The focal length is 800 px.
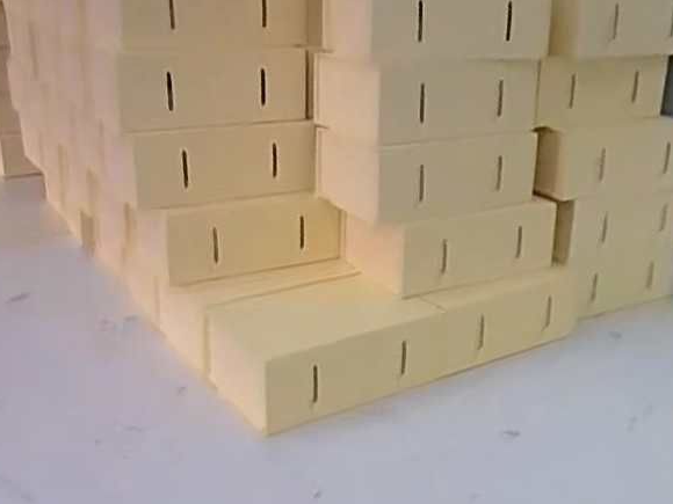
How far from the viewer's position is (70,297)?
769 mm

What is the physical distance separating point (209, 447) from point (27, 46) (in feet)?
2.008

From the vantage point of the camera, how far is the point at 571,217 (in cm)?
72.3

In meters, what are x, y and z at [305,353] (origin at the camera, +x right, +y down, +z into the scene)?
(-0.022, 0.072, 0.567)

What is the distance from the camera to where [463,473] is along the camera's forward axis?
52.0 cm

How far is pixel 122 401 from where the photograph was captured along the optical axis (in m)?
0.604

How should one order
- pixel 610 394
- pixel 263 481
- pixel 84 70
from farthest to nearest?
pixel 84 70, pixel 610 394, pixel 263 481

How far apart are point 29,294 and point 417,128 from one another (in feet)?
1.313

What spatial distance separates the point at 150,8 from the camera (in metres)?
0.654

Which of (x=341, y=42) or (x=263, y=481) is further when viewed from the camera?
(x=341, y=42)

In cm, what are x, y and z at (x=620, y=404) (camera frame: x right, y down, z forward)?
(22.2, 12.0, 61.7)

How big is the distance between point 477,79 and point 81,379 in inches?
15.57

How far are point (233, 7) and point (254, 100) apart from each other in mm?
77

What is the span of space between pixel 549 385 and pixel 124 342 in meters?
0.363

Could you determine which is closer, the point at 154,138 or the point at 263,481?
the point at 263,481

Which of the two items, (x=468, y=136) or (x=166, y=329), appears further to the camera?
(x=166, y=329)

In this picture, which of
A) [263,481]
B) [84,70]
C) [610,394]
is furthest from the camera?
[84,70]

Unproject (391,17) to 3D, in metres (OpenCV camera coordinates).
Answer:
(0.042, -0.178, 0.615)

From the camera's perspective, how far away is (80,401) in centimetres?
60.9

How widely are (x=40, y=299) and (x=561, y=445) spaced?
0.489m

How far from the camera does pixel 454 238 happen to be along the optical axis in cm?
66.5

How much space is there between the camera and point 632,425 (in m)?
0.592

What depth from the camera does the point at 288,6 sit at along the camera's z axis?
688mm
